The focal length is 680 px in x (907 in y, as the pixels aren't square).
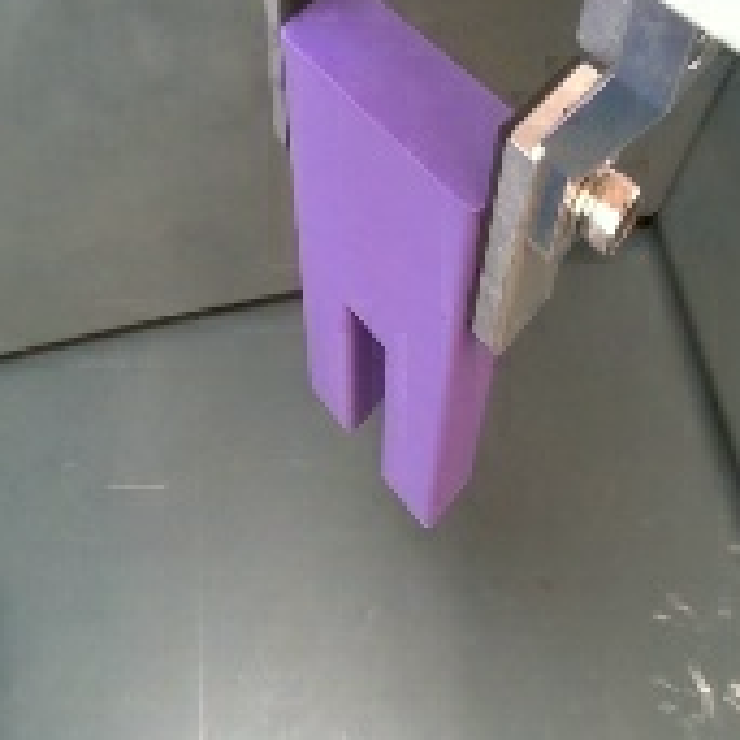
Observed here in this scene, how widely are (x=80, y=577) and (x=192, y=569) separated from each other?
0.054 meters

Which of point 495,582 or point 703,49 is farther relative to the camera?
point 495,582

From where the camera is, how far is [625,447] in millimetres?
324

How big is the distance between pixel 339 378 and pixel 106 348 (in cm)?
20.9

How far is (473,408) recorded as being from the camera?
17.9 cm

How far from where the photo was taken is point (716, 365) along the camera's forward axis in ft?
1.060

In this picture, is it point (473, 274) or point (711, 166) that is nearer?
point (473, 274)

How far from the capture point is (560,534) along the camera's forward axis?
1.020ft

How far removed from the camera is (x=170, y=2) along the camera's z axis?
32.0 cm

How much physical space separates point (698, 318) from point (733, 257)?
26mm

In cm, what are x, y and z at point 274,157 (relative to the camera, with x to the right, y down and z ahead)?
(-4.8, -8.1, 34.2)

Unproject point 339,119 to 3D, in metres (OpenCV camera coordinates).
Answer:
(-0.006, -0.039, 0.139)

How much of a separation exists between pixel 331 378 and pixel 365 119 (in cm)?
8.8

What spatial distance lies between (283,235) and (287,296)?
2.7 cm

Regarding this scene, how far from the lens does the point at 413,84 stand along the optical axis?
0.440ft

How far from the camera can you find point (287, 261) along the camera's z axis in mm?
358

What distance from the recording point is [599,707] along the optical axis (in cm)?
28.4

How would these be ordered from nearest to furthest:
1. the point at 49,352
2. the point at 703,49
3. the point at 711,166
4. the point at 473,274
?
1. the point at 703,49
2. the point at 473,274
3. the point at 711,166
4. the point at 49,352

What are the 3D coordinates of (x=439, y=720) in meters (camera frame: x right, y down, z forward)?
(0.029, 0.109, 0.286)

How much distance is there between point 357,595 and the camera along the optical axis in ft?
1.008

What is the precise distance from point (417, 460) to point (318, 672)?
0.138m

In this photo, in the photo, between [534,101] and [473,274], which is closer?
[534,101]

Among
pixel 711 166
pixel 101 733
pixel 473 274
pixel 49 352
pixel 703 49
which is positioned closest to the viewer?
pixel 703 49
